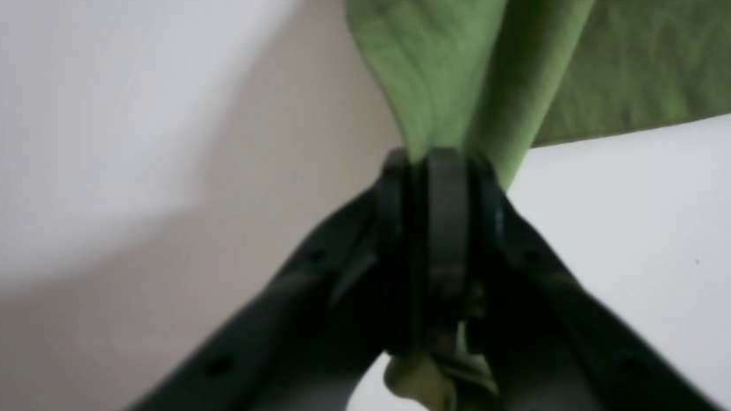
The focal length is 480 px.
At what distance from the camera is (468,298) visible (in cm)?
9.7

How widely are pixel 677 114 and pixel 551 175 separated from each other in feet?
0.140

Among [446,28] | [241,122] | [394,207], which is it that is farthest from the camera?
[241,122]

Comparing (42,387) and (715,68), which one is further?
(42,387)

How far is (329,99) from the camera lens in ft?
0.553

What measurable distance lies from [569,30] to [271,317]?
11.5 centimetres

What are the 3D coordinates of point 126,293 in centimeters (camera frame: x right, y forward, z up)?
(-9.1, 19.8, -3.4)

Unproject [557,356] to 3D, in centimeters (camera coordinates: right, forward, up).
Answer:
(2.8, 6.6, -2.2)

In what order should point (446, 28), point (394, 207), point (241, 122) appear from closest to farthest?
point (394, 207) → point (446, 28) → point (241, 122)

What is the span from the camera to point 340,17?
0.164 meters

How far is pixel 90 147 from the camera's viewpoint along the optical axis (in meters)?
0.195

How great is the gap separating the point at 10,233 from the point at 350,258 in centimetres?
18.6

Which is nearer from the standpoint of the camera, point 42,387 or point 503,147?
point 503,147

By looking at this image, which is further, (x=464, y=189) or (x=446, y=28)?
(x=446, y=28)

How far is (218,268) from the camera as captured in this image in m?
0.186

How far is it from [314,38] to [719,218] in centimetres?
14.8

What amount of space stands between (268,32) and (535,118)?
0.096 m

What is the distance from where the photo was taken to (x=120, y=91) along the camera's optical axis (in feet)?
0.620

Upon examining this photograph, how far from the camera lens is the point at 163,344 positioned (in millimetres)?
196

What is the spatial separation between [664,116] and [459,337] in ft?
0.320

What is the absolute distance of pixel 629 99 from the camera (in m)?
0.135

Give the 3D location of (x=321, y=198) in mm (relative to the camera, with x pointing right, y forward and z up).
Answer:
(-15, 173, 3)

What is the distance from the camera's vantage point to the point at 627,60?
134mm
